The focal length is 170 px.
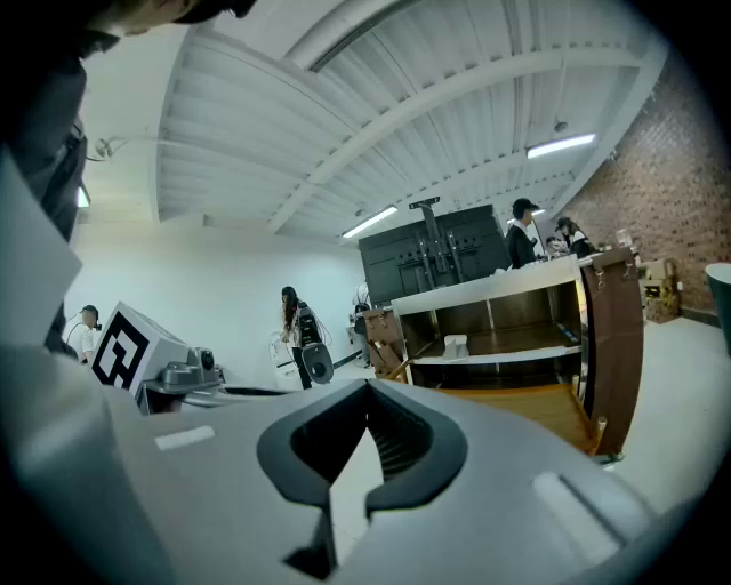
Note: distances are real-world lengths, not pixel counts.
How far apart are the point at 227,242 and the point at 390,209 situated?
249.9 centimetres

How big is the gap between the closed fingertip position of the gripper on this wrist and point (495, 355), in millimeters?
732

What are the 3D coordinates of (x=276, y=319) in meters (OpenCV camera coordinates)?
(-1.394, 0.411, 2.481)

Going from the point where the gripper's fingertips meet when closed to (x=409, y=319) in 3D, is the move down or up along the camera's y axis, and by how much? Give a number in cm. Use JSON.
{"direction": "down", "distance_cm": 8.6}

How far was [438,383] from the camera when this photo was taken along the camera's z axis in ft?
3.322

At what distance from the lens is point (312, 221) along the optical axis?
299.6cm

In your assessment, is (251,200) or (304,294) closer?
(251,200)

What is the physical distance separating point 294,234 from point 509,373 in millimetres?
3528

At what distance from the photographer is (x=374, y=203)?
2999 millimetres

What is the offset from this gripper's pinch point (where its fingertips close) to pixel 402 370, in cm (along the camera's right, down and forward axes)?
(16.3, 28.8, 60.3)

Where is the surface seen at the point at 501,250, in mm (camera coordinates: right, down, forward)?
(1033, -322, 1106)

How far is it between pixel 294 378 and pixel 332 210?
2.736 m

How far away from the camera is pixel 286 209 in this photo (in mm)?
2285

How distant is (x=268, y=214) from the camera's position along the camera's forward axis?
96.06 inches

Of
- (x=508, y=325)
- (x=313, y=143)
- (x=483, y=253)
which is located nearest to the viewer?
(x=508, y=325)

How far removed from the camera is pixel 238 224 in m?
2.247

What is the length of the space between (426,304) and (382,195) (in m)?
2.746

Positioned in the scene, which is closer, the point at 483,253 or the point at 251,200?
the point at 483,253

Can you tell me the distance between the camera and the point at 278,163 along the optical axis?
1605 millimetres

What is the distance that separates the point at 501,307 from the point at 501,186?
3.779 m

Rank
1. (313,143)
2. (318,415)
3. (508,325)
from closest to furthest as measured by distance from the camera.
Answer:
(318,415) < (508,325) < (313,143)

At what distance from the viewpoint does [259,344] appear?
7.171ft

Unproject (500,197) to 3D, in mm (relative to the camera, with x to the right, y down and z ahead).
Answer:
(3198, -2290, 3200)

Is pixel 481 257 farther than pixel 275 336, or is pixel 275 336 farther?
pixel 275 336

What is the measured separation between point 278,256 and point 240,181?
4.381 ft

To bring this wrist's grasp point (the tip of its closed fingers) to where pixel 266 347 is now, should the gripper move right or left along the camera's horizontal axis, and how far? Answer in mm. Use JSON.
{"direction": "left", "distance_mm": 1454}

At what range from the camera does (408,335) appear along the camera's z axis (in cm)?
83.5
